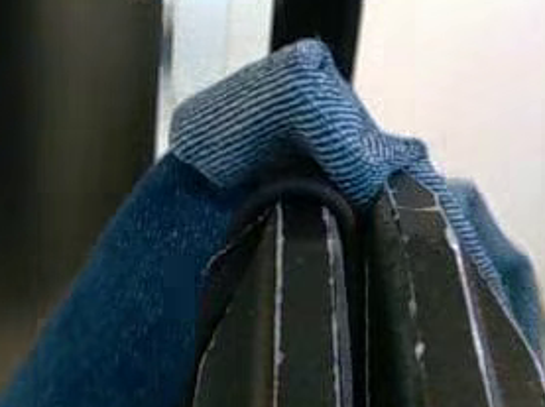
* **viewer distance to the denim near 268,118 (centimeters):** 9.6
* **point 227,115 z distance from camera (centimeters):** 9.9
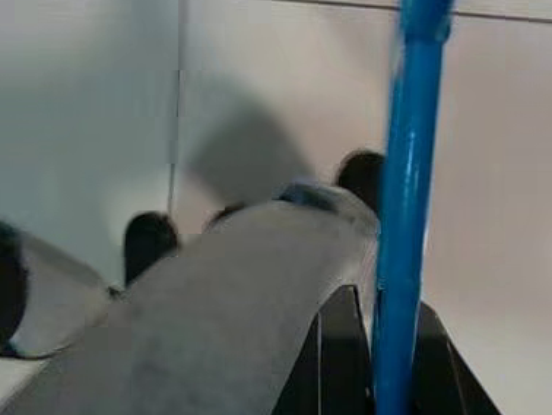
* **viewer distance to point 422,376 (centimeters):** 7.5
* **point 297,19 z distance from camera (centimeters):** 62.3
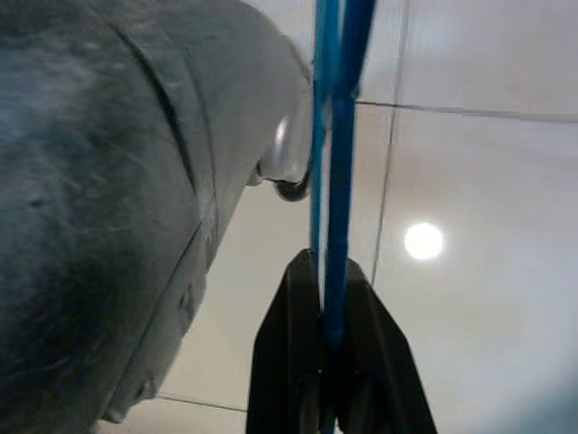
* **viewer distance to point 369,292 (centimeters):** 8.2
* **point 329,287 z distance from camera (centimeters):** 7.0
